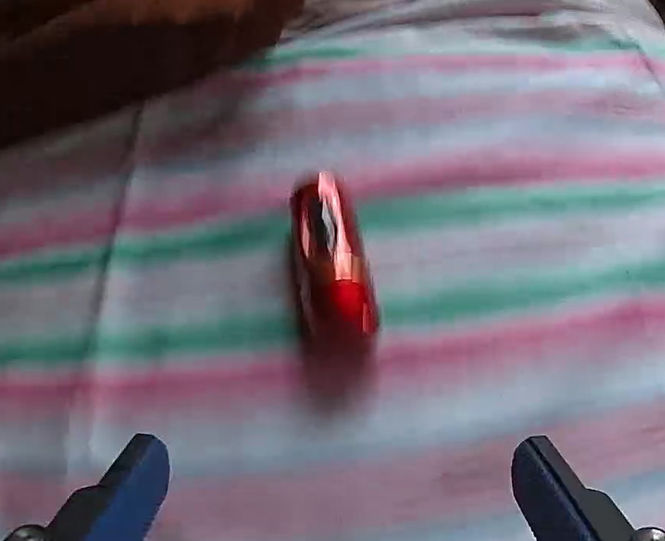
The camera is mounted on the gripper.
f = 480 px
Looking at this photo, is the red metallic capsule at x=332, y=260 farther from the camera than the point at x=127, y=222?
No.
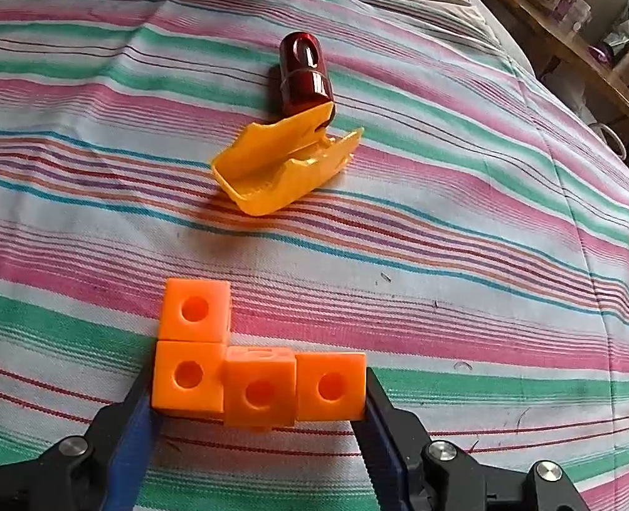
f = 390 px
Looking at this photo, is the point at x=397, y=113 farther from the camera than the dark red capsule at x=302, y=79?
Yes.
